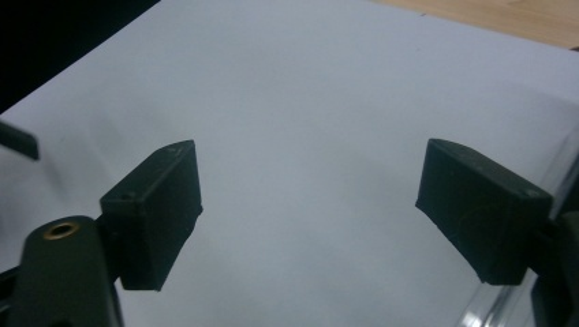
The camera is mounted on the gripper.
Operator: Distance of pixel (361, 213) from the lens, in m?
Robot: Pixel (361, 213) sits about 0.220 m away.
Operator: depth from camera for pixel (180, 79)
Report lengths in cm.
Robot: Approximately 36.4 cm.
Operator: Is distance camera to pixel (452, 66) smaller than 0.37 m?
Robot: Yes
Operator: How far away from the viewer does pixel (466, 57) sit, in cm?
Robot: 27.4 cm from the camera.
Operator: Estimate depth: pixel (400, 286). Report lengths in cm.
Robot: That's 18.8 cm.
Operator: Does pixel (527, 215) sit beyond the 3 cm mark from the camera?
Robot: Yes
